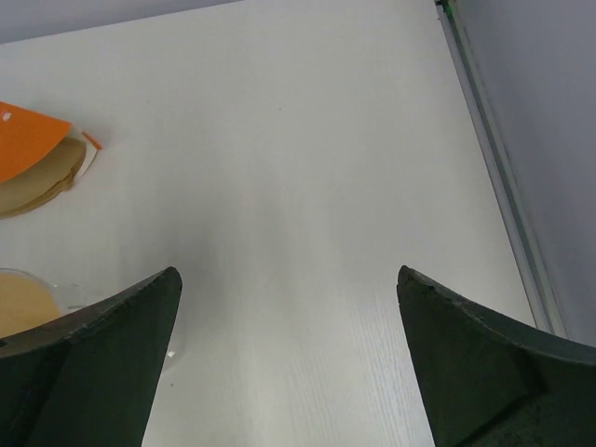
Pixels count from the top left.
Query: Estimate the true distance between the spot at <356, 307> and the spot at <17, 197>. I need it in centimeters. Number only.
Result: 43.1
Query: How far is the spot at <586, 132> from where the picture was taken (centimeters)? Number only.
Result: 36.4
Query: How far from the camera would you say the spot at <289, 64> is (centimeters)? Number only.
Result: 48.5
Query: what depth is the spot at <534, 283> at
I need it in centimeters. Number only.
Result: 42.5
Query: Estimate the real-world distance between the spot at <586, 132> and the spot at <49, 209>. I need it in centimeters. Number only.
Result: 61.2
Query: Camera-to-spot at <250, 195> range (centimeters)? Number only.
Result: 44.6
